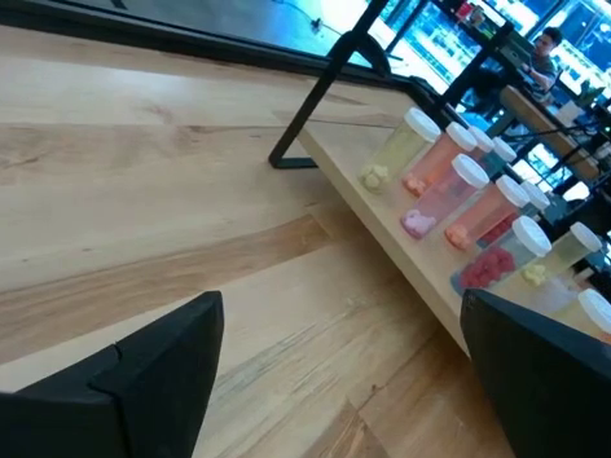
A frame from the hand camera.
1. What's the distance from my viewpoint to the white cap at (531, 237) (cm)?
Approximately 25.0 centimetres
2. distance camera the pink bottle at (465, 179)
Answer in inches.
Approximately 10.5 inches
